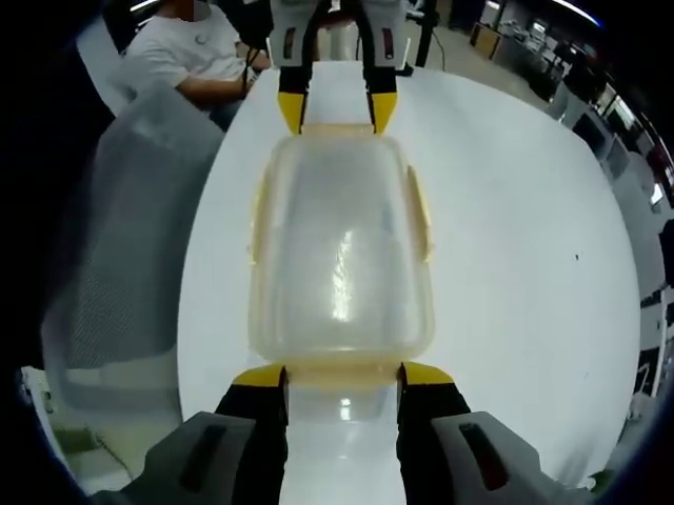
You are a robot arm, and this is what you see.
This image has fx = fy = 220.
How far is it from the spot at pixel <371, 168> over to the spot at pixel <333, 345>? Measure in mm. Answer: The distance is about 167 millimetres.
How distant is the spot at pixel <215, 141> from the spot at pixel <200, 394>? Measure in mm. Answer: I get 358 millimetres.
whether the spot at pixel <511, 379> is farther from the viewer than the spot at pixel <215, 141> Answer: nope
